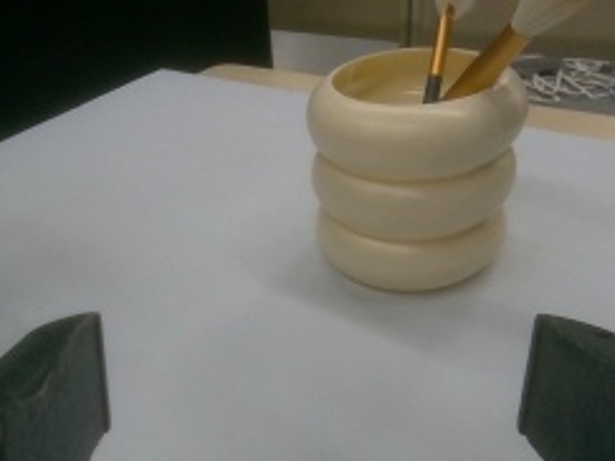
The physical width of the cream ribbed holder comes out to 3.7 inches.
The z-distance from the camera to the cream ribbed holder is 9.6 inches.
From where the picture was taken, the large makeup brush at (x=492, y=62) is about 9.1 inches away.
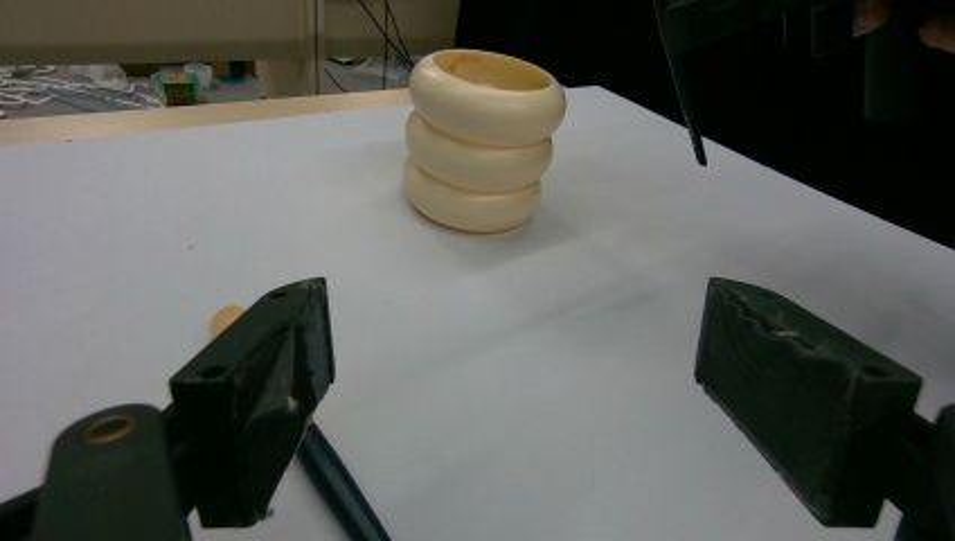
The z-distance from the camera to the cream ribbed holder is 11.2 inches.
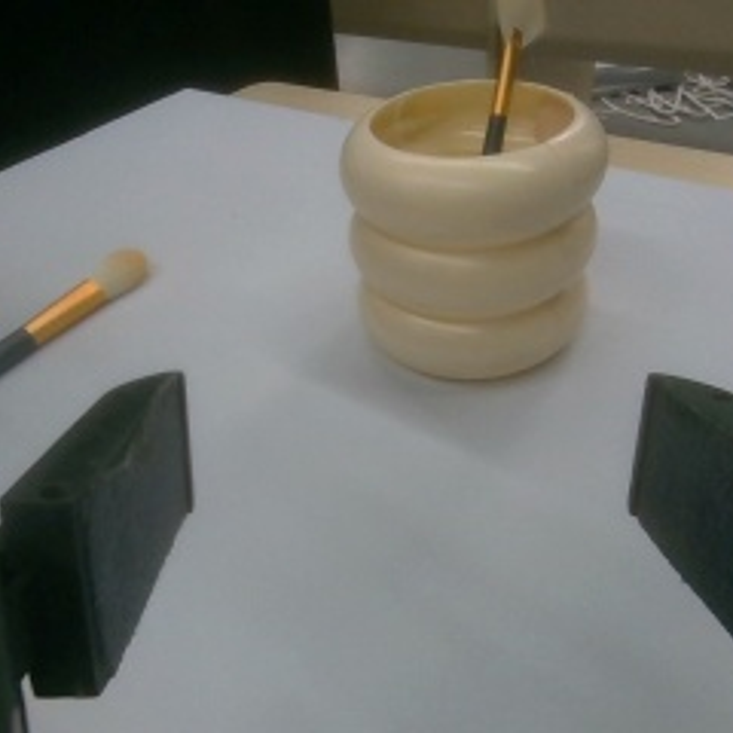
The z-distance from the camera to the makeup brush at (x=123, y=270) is 14.6 inches.
